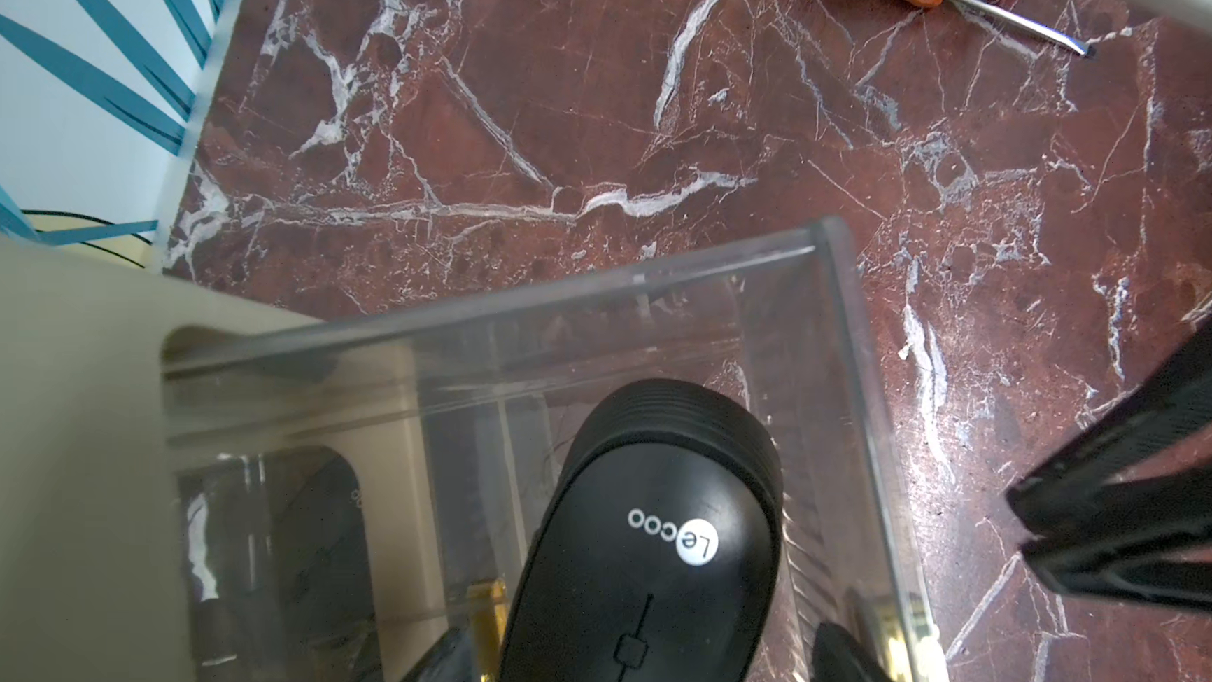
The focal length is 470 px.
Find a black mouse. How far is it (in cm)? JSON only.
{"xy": [646, 586], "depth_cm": 10.4}
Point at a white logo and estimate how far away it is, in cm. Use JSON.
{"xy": [698, 536], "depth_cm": 10.3}
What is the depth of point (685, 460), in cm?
10.5
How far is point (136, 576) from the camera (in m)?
0.07
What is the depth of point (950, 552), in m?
0.28
